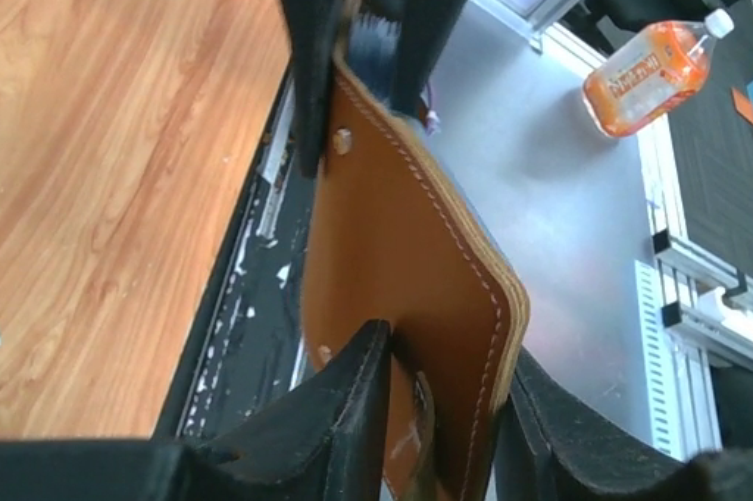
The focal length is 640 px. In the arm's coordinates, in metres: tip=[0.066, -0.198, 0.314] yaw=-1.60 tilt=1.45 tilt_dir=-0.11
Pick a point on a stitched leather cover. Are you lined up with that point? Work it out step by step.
Stitched leather cover: pixel (406, 266)
Going straight down, the gripper lands at: (141, 498)
Offset right in the picture ≈ -0.019 m (measured parallel to the ground, though from here the point appears right of the landing spot)
Offset up in the picture ≈ 0.002 m
Picture right, in the arm's axes = (cos(yaw), sin(yaw)) = (cos(-1.60), sin(-1.60)) = (-0.029, -1.000)
Picture up, in the arm's axes = (-sin(yaw), cos(yaw)) = (1.000, -0.029)
Move = offset right × picture right + offset up × picture up = -0.019 × (-0.029, -1.000) + 0.002 × (1.000, -0.029) = (0.003, 0.019) m
Goal = tip + move = (0.066, -0.198) + (0.003, 0.019) = (0.069, -0.179) m
Length of the move = √(0.003² + 0.019²) = 0.019 m
Lined up (within 0.02 m)? 0.019 < 0.02, so yes
